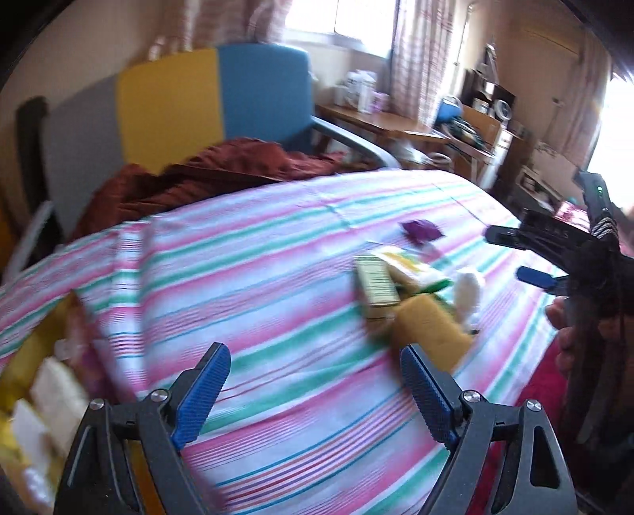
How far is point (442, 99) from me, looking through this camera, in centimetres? 130.9cm
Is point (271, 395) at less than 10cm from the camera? no
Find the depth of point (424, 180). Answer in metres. 0.551m
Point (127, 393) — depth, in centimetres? 16.5cm
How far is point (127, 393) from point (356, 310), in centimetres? 26.4cm
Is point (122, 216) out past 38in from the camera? no
